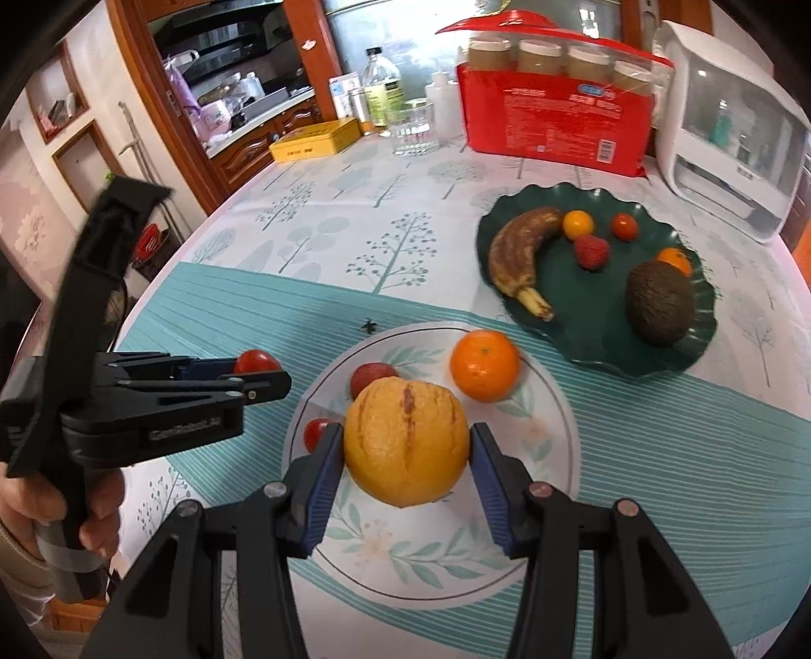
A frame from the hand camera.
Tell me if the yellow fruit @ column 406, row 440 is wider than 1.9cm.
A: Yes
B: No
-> A
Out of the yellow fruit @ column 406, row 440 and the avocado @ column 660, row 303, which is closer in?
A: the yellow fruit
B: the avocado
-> A
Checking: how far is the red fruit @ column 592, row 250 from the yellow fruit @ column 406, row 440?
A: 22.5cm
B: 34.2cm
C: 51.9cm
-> A
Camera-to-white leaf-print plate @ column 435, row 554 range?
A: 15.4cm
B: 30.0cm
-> A
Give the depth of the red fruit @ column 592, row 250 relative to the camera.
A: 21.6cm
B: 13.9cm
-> A
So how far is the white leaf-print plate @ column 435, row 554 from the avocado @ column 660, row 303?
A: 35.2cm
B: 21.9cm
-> B
